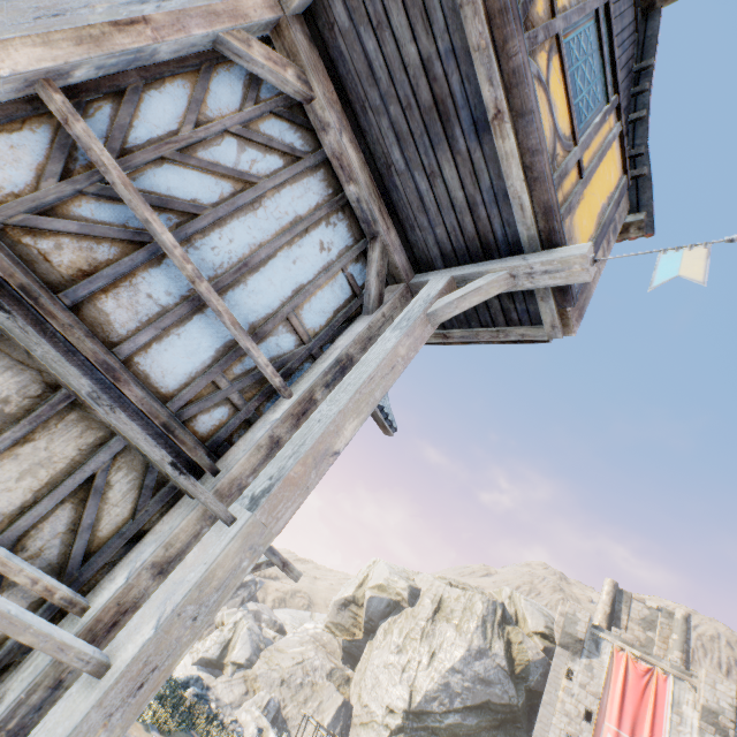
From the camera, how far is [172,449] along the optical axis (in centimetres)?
279

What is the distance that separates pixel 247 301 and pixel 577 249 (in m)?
2.81

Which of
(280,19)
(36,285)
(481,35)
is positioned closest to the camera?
(36,285)

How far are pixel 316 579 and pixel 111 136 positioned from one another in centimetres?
8109

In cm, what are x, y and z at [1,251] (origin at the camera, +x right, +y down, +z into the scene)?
(-210, -67, 211)

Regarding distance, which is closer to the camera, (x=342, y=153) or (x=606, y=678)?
(x=342, y=153)

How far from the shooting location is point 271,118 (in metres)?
3.34

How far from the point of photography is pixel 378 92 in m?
3.19

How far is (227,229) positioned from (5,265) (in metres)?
1.49

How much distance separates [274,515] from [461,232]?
3012 mm

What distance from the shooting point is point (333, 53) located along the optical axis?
3180 mm

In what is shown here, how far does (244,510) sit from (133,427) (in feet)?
2.80

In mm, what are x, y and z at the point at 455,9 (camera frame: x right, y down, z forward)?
(599, -2472, 2539)

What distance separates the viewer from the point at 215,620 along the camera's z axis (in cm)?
3384

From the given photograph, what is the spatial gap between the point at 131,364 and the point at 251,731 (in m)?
14.7

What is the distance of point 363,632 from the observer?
33.3m

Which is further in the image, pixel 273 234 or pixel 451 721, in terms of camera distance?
pixel 451 721

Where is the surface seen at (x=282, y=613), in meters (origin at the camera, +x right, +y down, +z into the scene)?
(-10.15, 28.95, 43.59)

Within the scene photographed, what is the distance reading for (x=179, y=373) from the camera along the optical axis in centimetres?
285

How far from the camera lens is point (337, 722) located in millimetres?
26547

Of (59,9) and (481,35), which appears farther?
(481,35)

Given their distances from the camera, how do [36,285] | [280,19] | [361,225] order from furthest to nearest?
[361,225]
[280,19]
[36,285]

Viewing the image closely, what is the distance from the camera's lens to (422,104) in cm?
305
